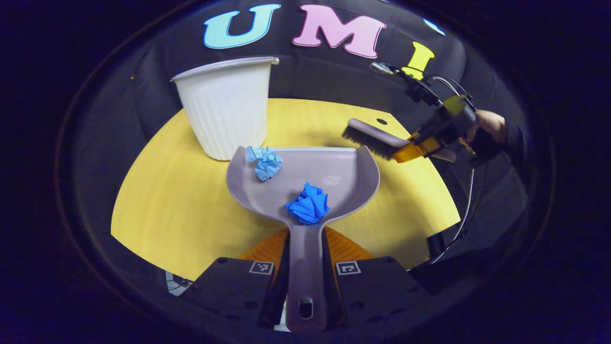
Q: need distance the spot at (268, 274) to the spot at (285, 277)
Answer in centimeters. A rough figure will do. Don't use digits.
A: Two centimetres.
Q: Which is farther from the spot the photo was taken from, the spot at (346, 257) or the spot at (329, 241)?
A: The spot at (329, 241).
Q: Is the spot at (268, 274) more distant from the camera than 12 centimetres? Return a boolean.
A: False
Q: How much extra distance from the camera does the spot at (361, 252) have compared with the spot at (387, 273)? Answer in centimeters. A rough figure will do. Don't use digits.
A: Three centimetres.
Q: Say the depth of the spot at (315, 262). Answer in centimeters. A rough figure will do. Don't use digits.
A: Nine centimetres.
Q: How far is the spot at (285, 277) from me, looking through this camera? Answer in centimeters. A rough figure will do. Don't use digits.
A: Seven centimetres.
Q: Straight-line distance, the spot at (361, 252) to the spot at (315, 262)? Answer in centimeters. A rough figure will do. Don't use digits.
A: Three centimetres.
